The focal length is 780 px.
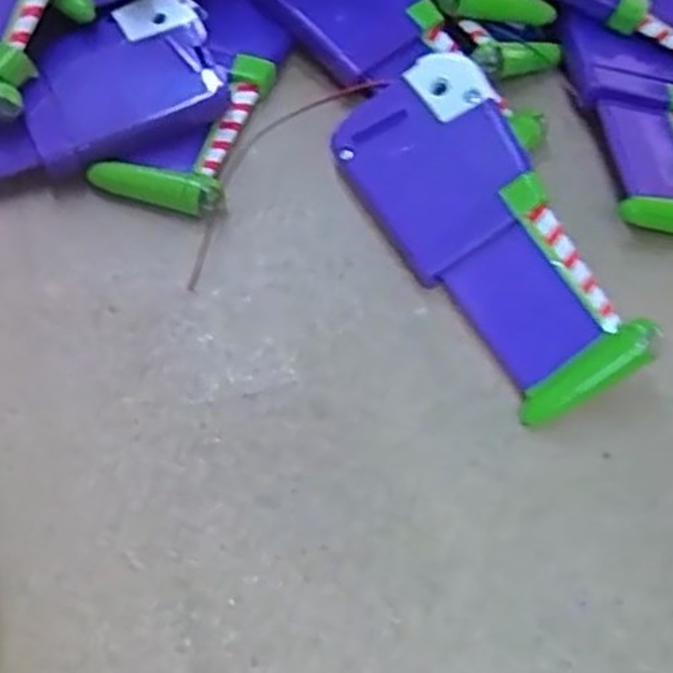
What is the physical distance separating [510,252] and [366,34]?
0.099 m

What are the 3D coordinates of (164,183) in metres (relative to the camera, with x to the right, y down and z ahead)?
(-0.055, -0.049, 0.248)

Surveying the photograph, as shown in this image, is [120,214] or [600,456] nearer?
[600,456]

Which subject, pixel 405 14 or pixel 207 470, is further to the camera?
pixel 405 14

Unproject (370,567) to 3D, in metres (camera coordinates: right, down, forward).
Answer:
(0.009, 0.060, 0.202)

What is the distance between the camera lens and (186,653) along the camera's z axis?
0.610 ft

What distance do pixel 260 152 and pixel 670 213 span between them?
5.37 inches

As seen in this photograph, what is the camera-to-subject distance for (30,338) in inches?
8.97

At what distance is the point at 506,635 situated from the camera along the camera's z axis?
19.6cm

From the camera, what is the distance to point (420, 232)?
0.241m

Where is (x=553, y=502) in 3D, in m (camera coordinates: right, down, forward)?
(0.060, 0.046, 0.213)

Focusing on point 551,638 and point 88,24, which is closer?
point 551,638

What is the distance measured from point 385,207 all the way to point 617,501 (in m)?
0.111

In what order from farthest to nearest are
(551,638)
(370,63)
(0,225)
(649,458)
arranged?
1. (370,63)
2. (0,225)
3. (649,458)
4. (551,638)

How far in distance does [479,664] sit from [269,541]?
0.060 m

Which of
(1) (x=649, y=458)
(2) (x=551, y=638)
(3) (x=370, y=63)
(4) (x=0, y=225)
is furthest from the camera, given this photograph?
(3) (x=370, y=63)

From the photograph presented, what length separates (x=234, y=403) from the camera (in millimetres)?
222

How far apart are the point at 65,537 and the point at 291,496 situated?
0.192 feet

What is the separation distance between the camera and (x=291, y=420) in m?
0.221

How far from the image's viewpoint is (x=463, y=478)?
0.215 meters

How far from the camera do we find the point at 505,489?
8.46 inches

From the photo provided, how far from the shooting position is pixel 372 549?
20.4 cm

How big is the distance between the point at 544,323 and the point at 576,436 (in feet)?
0.110
